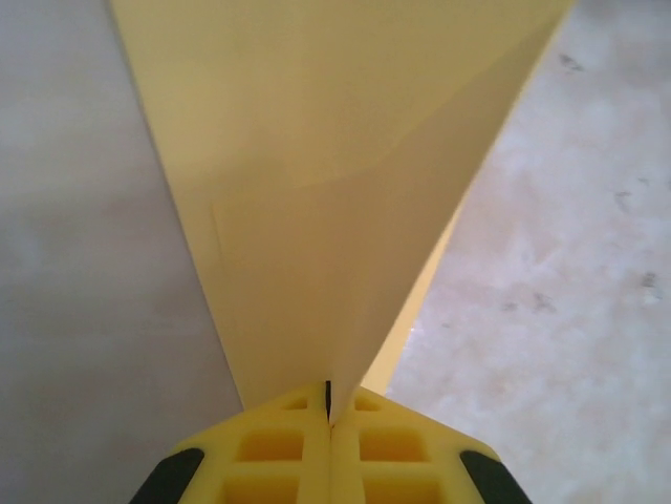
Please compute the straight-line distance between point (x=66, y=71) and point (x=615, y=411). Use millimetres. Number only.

205

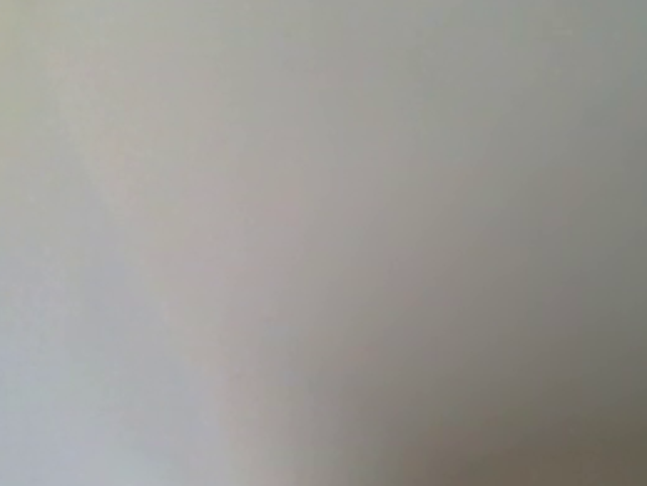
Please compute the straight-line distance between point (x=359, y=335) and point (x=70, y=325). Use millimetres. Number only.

40

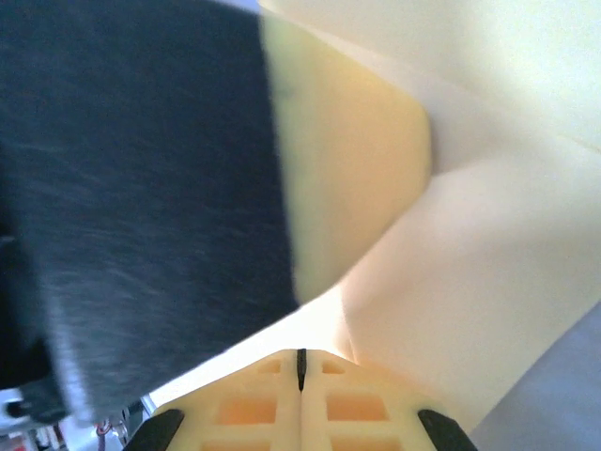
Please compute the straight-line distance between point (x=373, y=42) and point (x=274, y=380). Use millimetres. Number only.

72

